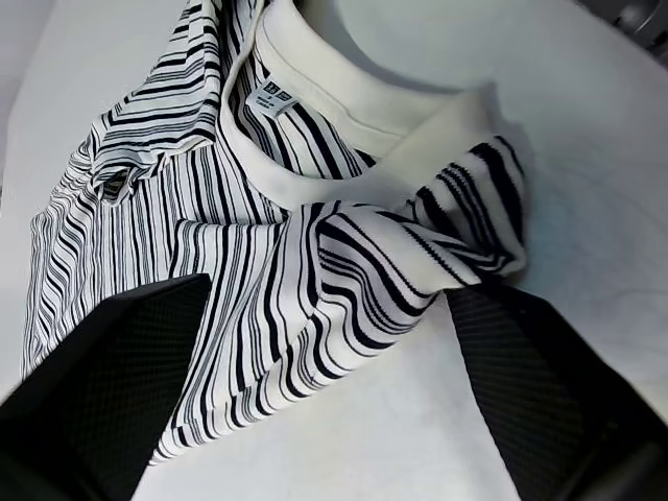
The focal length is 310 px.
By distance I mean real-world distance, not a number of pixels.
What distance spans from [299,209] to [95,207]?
21.0 centimetres

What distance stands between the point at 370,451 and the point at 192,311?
0.080 metres

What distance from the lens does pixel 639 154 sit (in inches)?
3.35

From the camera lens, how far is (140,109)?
23.0 cm

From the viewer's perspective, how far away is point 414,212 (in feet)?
0.294

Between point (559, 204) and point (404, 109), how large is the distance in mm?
63

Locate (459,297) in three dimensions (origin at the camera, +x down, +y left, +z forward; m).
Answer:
(0.008, -0.032, 0.082)

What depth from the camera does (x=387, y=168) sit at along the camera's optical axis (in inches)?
4.46

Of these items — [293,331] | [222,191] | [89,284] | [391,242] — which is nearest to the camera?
[391,242]

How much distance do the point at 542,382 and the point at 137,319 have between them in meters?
0.077

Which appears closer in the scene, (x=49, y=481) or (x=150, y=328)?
(x=49, y=481)

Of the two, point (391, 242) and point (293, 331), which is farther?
point (293, 331)

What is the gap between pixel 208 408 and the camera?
15.8 cm

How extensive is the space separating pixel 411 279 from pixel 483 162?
0.130ft

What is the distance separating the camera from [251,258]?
0.447ft

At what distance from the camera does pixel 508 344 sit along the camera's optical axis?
64 millimetres

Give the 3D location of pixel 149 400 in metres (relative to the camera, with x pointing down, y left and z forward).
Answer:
(0.029, 0.041, 0.069)

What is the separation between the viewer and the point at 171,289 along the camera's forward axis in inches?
3.05

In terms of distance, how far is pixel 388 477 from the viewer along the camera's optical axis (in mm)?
111

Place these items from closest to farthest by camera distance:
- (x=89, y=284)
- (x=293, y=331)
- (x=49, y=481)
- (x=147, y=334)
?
(x=49, y=481)
(x=147, y=334)
(x=293, y=331)
(x=89, y=284)

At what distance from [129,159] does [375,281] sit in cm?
22.1

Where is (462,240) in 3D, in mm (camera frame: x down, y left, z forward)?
(-7, -33, 82)
